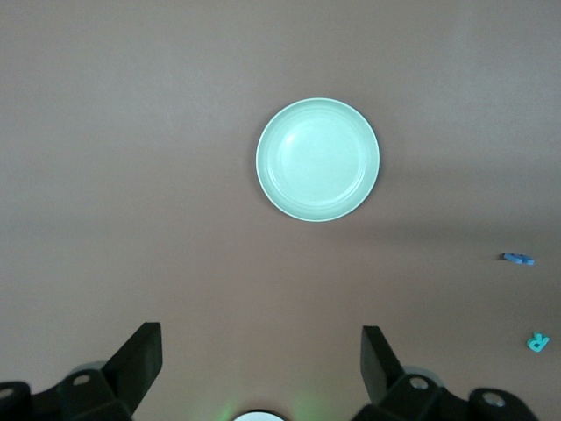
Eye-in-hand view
The width of the plate at (318, 153) is 20.0 cm.
